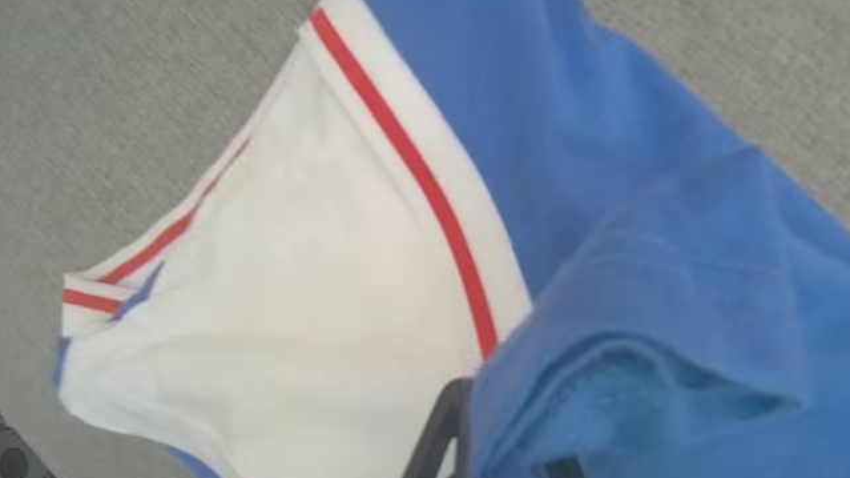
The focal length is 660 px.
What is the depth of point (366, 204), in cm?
17.6
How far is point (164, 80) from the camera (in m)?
0.195
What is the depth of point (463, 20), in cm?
16.4
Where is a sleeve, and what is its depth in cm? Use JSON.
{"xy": [281, 353], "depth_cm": 18.0}
